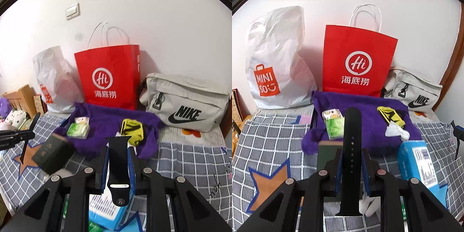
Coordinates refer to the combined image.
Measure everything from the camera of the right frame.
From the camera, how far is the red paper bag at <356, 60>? Depth: 32 cm.
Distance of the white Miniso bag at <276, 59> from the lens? Close to 20 cm.
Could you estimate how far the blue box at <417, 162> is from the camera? Maybe 21 cm.
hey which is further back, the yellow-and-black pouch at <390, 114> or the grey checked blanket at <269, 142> The yellow-and-black pouch is the farther one.
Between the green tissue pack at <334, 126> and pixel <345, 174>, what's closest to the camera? Closer: pixel <345, 174>
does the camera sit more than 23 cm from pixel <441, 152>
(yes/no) Yes.
